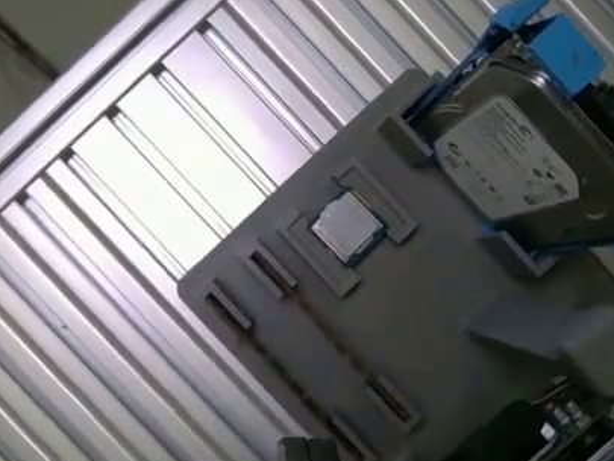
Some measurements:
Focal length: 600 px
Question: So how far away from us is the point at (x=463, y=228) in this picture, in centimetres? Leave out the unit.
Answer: 37.9

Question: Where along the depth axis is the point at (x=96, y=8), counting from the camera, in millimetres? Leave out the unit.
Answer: 1119

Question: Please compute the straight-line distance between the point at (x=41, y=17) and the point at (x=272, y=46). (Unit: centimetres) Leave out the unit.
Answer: 91.1

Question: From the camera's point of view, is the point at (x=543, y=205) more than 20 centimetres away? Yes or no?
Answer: Yes

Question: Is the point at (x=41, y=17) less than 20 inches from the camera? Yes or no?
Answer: No

